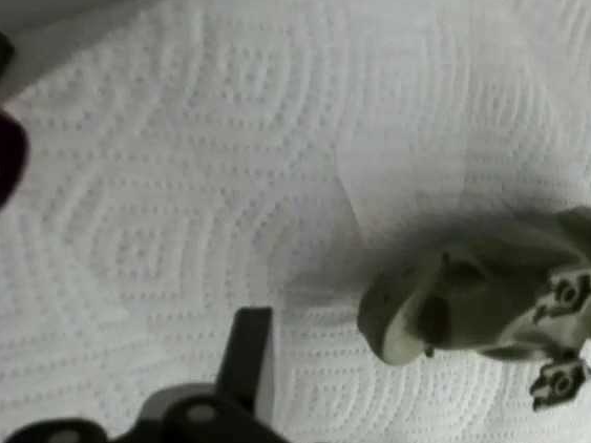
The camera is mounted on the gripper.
### Any idea how far the point at (20, 414) is from the point at (498, 396)?
A. 734 millimetres
B. 292 millimetres
C. 463 millimetres
D. 184 millimetres
D.

### Give me the depth of the point at (151, 121).
A. 184 millimetres
B. 99 millimetres
A.

### If you stretched a string from the point at (166, 128) straight to the point at (151, 121), how long would it be in millimeters? Roughly is fine.
4 millimetres

### How far does the point at (20, 414) lie from the point of view of this shot?
A. 490 millimetres
B. 175 millimetres
C. 821 millimetres
D. 293 millimetres
B.

### depth of the point at (60, 370)
A. 183 millimetres
B. 129 millimetres
C. 260 millimetres
A.

